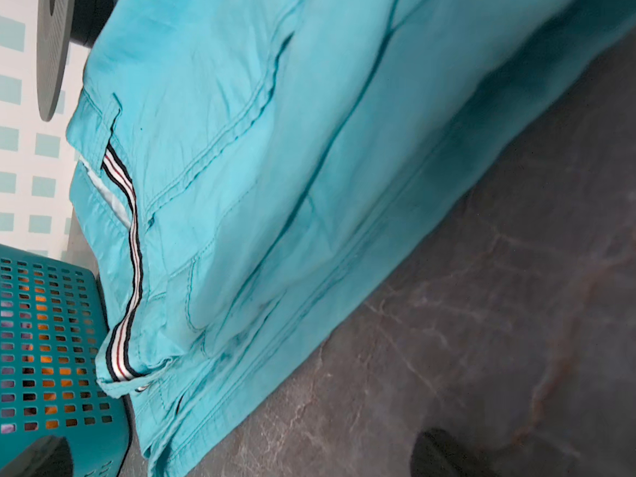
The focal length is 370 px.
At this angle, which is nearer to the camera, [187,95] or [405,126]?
[405,126]

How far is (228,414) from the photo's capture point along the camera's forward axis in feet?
0.55

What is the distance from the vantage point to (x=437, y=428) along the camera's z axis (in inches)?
3.87

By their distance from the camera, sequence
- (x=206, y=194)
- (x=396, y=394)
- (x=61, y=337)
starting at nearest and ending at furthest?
(x=396, y=394) → (x=206, y=194) → (x=61, y=337)

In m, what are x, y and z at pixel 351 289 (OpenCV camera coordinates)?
(0.010, 0.016, 0.126)

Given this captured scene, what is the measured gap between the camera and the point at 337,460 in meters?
0.13

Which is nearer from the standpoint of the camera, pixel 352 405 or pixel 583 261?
pixel 583 261

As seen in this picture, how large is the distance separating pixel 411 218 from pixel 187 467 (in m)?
0.18

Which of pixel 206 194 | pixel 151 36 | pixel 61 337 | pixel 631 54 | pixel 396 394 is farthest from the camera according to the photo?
pixel 61 337

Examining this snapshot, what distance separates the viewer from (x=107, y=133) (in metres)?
0.23

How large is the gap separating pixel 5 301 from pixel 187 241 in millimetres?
231

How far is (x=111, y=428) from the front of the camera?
0.26m

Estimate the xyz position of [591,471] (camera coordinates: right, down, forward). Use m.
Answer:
(0.053, 0.044, 0.085)

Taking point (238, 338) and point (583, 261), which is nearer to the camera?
point (583, 261)

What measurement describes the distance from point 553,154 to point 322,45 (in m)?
0.06

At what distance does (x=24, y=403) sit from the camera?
215 millimetres

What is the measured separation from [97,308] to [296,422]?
298 millimetres

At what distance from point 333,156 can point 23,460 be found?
103mm

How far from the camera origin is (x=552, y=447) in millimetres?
89

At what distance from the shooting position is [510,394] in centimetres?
9.5

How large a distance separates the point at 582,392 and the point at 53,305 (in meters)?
0.37

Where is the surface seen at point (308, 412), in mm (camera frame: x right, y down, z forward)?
(-4, 61, 138)

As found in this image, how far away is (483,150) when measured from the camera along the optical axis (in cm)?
10.3
